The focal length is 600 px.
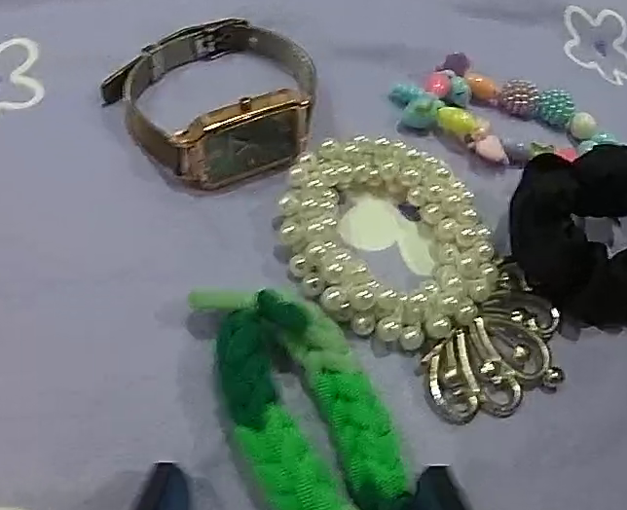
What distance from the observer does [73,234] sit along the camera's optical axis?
148mm

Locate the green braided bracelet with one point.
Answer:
(318, 457)

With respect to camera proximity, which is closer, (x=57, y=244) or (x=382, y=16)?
(x=57, y=244)

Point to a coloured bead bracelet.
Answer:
(484, 107)

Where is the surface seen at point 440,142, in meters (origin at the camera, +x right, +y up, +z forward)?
(0.040, 0.036, 0.185)

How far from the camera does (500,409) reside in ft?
0.453

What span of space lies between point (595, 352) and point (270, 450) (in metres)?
0.098

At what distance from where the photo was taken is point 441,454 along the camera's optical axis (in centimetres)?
13.1

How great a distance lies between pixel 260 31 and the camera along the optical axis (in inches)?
7.46

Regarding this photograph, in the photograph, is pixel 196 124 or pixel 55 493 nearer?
pixel 55 493

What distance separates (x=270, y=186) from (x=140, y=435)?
3.02 inches

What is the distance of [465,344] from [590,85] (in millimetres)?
143

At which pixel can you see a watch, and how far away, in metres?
(231,127), 0.154 metres

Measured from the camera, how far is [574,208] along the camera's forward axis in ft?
0.510

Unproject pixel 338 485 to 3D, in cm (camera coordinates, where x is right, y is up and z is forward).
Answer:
(0.5, -4.8, 11.9)

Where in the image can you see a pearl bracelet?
(387,248)

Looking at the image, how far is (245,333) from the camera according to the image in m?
0.131

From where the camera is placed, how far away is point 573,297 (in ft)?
0.507

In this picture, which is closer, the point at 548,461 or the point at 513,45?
the point at 548,461

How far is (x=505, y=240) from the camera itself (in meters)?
0.168

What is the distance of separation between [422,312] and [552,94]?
10.6cm
